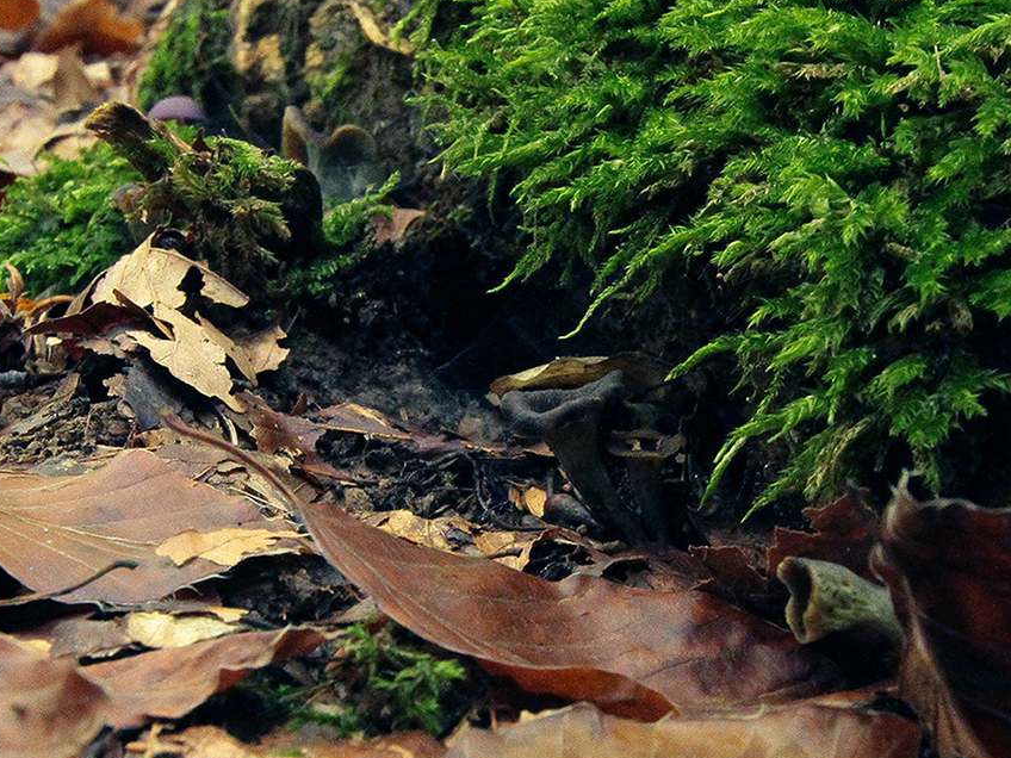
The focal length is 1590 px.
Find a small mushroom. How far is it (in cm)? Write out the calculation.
Position in the image: (581, 446)
Edges: (546, 390), (640, 544)
Size in the image = √((640 - 546)² + (544 - 390)²) = 180 px
Real size ≈ 2.7 cm
Depth = focal length × real size / size in the image = 1590 × 2.7 / 180 = 23.9 cm
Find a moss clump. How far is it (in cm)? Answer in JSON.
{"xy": [873, 125], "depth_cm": 22.4}
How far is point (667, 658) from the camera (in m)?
0.203
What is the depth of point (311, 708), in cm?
19.2
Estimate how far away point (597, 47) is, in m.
0.260
